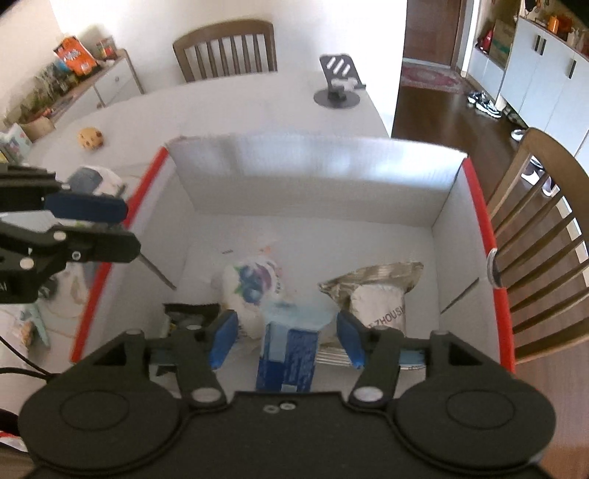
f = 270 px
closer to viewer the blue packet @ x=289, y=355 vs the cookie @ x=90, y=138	the blue packet
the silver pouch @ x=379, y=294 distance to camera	8 inches
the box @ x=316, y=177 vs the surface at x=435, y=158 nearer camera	the surface at x=435, y=158
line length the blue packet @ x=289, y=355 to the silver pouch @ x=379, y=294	4 inches
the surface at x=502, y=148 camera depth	56 inches
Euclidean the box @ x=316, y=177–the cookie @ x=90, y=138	20 inches
